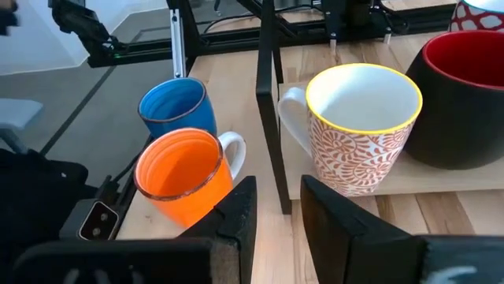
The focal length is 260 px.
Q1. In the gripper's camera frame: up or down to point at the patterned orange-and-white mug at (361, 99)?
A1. The gripper should go up.

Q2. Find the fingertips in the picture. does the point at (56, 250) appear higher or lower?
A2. In the picture, the point at (56, 250) appears lower than the fingertips.

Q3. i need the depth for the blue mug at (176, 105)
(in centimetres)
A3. Around 36.2cm.

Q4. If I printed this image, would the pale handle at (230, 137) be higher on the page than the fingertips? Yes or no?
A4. Yes.

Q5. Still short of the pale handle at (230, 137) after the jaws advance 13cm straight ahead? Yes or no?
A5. yes

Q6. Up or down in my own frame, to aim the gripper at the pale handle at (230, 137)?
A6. The gripper should go down.

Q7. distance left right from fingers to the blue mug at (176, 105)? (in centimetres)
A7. Something like 12.6cm left.

